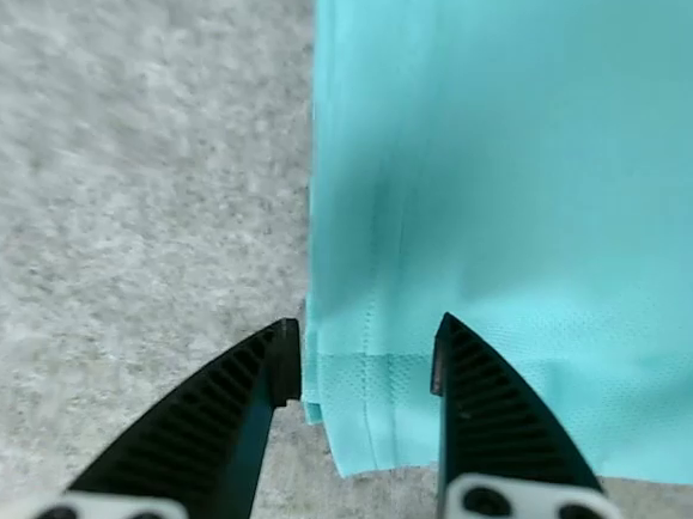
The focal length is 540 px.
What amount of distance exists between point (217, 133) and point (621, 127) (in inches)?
3.44

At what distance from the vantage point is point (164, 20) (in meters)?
0.101

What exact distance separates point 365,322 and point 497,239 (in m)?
0.038

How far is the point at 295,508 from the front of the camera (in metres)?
0.199

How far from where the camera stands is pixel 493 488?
0.260 ft

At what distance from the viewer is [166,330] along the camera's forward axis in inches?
5.76

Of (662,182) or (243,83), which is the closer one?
(243,83)

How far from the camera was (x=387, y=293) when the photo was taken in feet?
0.447

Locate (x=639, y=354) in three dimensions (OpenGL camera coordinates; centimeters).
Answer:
(8.0, -2.6, -15.4)

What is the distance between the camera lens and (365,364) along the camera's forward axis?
0.473 feet

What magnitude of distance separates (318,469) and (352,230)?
98 mm

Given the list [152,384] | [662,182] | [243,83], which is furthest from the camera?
[152,384]

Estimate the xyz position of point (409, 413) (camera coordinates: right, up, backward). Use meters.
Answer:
(0.017, -0.043, -0.153)

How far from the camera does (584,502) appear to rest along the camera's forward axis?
0.076 metres

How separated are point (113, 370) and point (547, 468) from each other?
0.119 meters

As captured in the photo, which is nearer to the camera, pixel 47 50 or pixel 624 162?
pixel 47 50

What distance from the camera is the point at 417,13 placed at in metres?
0.104

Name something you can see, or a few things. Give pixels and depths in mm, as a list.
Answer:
- teal shirt [524, 205]: 126 mm
- gray table [95, 205]: 122 mm
